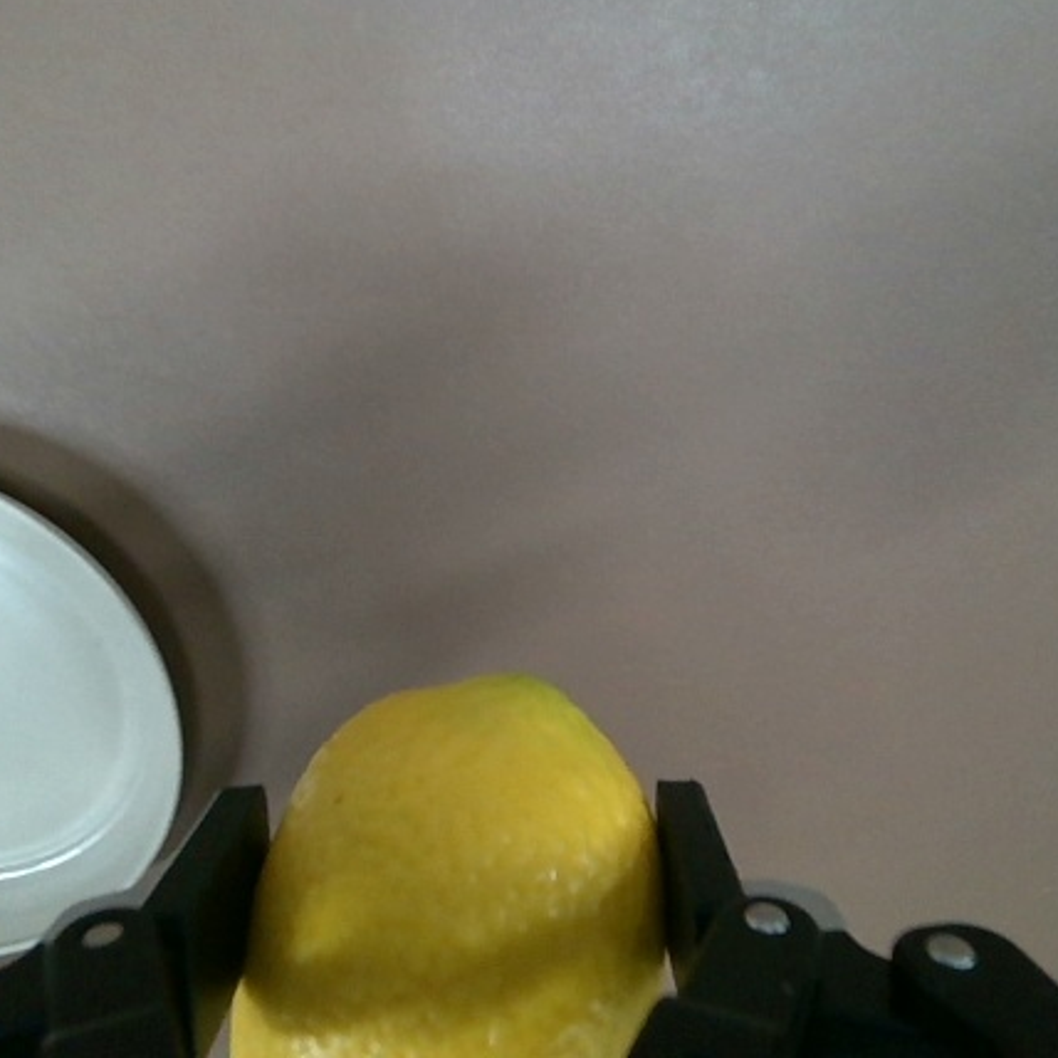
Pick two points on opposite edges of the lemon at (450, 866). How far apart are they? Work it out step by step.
Real span ≈ 5.7 cm
Edges: (265, 866), (656, 866)
Span in pixels = 656 − 265 = 391 px
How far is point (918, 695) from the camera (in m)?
0.34
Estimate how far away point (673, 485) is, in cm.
32.2
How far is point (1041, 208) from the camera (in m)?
0.29
